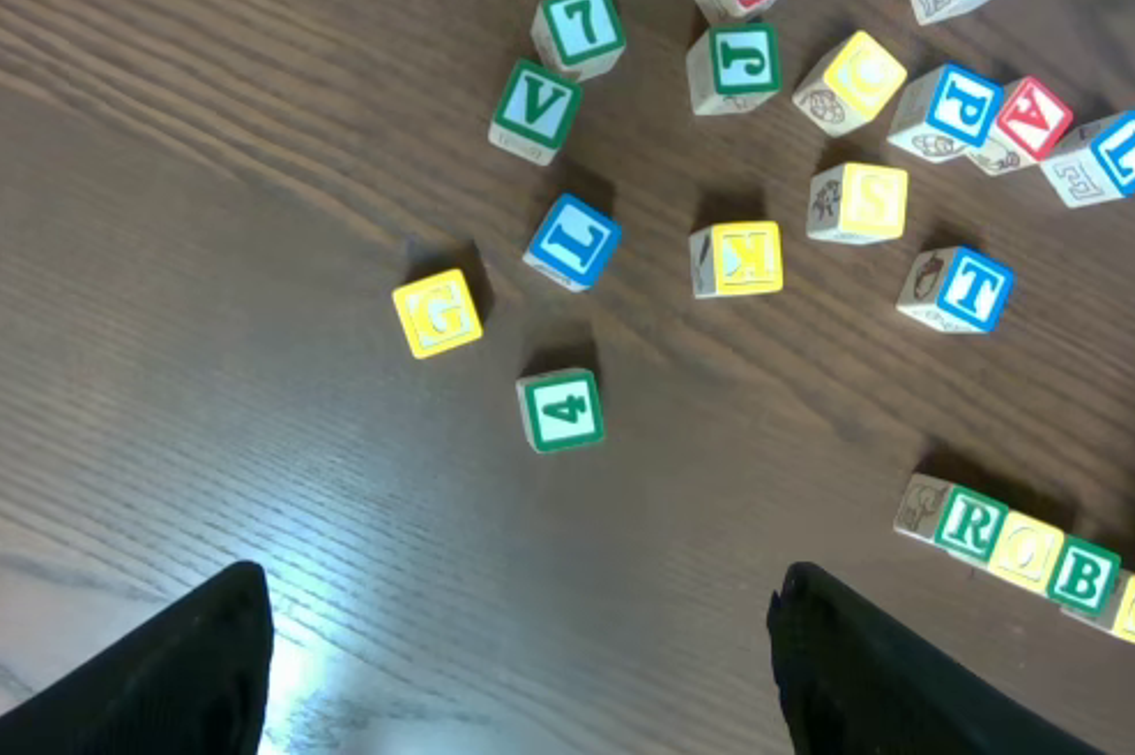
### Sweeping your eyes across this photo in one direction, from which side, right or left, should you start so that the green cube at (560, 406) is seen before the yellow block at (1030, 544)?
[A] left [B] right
[A]

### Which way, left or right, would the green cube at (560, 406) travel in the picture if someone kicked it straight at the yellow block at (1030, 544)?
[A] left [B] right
[B]

